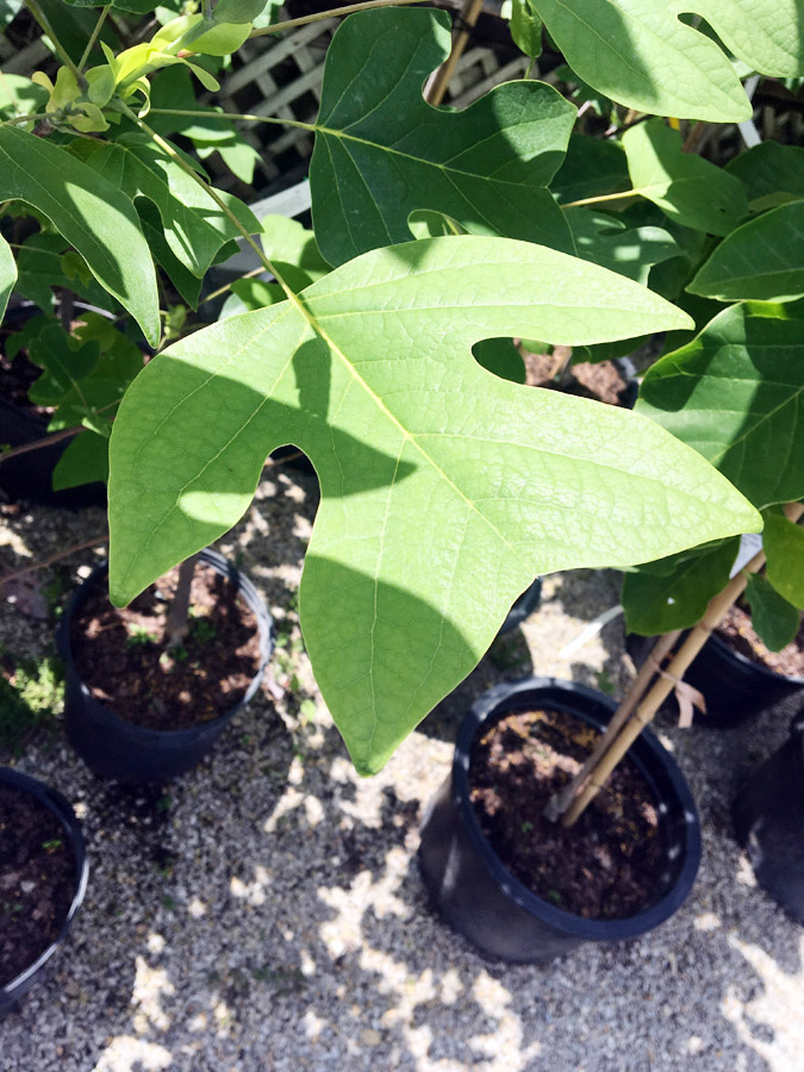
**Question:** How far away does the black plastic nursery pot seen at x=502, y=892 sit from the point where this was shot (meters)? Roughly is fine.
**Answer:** ~0.87 m.

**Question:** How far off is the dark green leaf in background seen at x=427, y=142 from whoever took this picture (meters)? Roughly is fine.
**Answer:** ~0.54 m.

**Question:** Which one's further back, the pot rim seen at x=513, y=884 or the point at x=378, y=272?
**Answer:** The pot rim seen at x=513, y=884.

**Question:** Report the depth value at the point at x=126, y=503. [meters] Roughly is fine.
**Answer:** ~0.43 m.

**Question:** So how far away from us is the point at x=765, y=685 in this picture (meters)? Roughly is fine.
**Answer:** ~1.14 m.

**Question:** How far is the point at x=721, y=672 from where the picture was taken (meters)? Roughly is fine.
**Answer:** ~1.16 m.

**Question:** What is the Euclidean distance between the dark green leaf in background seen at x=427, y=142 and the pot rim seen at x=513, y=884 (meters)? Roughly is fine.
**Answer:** ~0.58 m.

